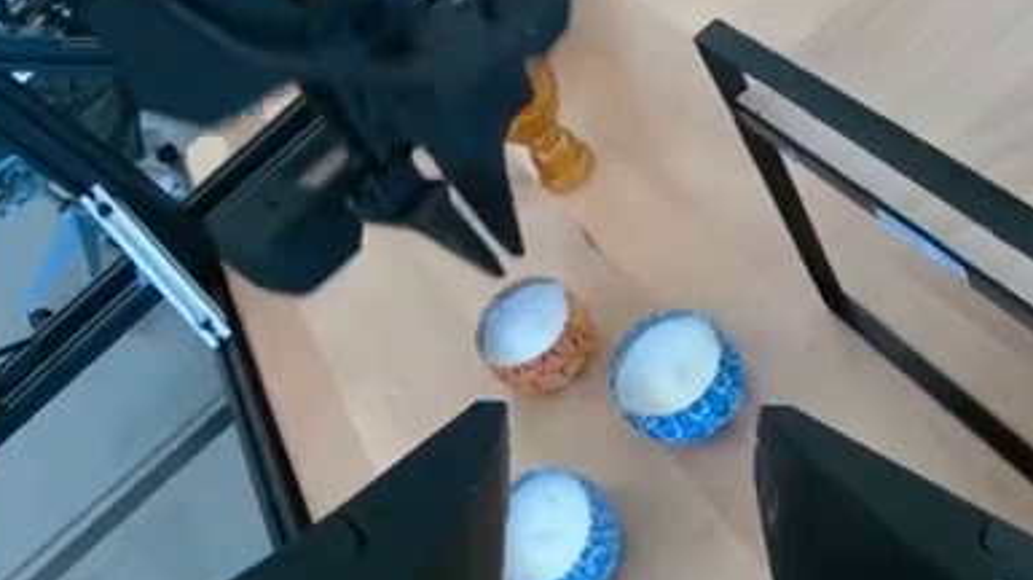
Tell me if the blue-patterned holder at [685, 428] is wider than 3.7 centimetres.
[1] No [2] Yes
[2] Yes

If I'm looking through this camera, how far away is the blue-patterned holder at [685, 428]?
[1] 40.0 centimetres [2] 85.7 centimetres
[1] 40.0 centimetres

